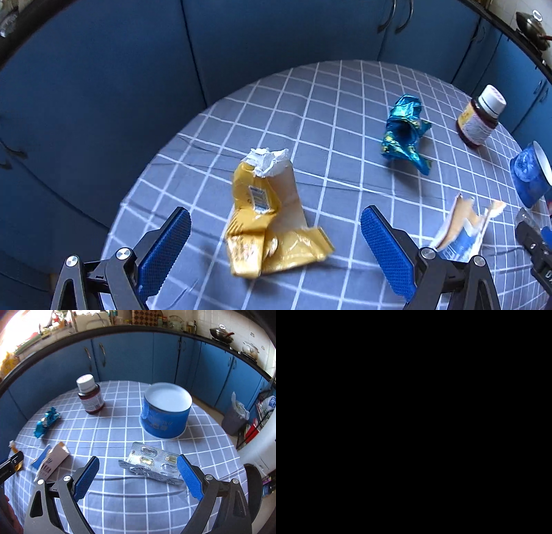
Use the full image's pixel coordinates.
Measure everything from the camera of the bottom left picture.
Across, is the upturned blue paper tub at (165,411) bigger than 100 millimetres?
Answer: No
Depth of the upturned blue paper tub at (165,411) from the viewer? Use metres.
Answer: 0.125 metres
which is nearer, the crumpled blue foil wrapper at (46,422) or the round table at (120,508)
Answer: The round table
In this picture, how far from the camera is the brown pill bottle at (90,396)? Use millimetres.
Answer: 167 millimetres
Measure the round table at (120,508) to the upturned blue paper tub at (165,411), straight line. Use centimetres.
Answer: 13.1 centimetres
